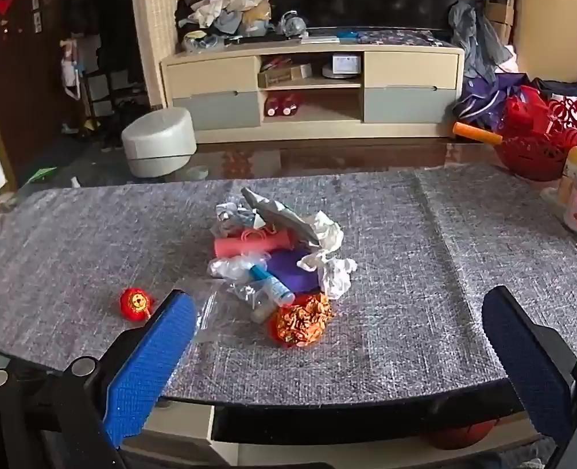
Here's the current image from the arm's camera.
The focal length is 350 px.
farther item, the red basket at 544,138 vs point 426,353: the red basket at 544,138
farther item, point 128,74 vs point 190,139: point 128,74
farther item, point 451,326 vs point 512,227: point 512,227
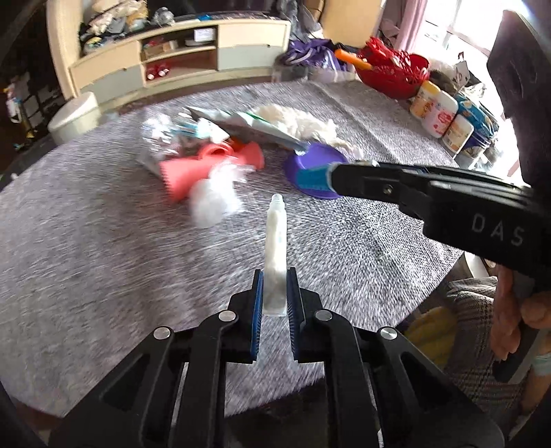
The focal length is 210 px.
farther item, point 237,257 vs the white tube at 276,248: point 237,257
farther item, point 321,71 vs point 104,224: point 321,71
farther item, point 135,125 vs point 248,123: point 135,125
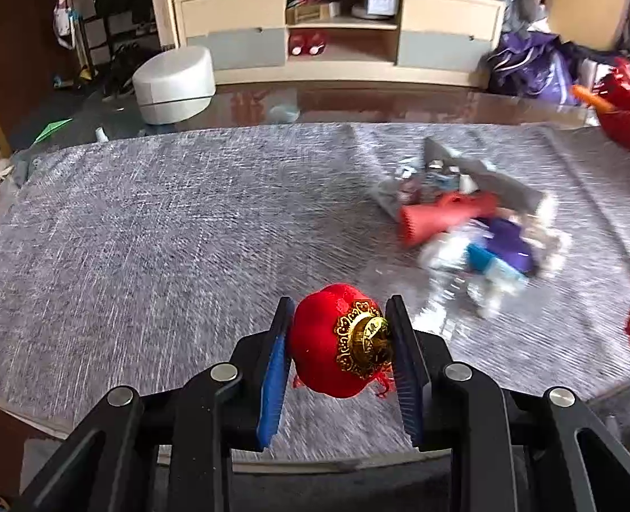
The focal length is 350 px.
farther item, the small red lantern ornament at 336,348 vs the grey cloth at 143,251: the grey cloth
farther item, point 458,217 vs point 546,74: point 546,74
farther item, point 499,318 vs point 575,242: point 575,242
